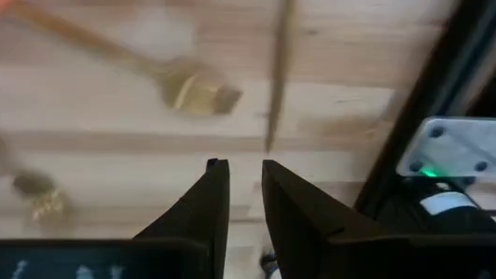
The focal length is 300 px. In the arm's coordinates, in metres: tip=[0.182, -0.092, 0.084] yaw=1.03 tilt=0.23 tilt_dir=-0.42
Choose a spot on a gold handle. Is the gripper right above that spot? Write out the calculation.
Gold handle: at (281, 51)
Going straight down, the gripper lands at: (236, 69)
Gap right in the image ≈ 0.027 m
Gap up in the image ≈ 0.010 m
Image right, in the arm's axes = (cos(yaw), sin(yaw)) = (cos(1.03), sin(1.03)) = (0.515, 0.857)
Image up, in the arm's axes = (-sin(yaw), cos(yaw)) = (-0.857, 0.515)
Move = gap right × image right + gap up × image up = 0.027 × (0.515, 0.857) + 0.010 × (-0.857, 0.515) = (0.005, 0.028) m
Goal = tip + move = (0.182, -0.092) + (0.005, 0.028) = (0.187, -0.064) m
Length of the move = √(0.005² + 0.028²) = 0.028 m
Lined up (within 0.02 m)? 0.028 ≥ 0.02, so no
